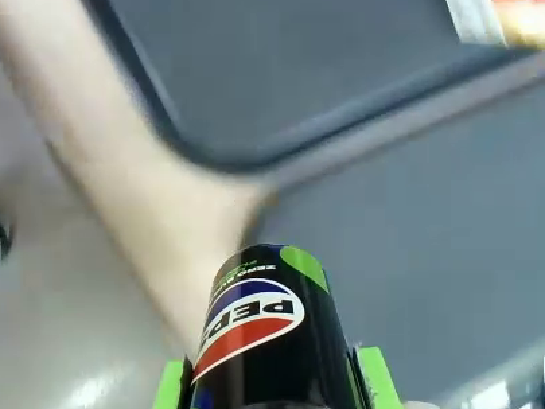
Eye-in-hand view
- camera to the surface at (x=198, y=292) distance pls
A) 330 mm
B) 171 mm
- A)
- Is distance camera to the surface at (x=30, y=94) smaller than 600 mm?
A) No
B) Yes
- B)
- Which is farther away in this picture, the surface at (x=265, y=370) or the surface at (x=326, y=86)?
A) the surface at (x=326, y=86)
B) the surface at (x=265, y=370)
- A)
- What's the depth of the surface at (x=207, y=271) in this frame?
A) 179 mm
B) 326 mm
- B)
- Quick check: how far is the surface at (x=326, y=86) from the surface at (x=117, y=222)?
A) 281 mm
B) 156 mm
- B)
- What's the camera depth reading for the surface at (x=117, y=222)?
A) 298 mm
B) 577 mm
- A)
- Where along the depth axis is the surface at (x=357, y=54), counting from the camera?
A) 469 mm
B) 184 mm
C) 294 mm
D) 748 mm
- C)
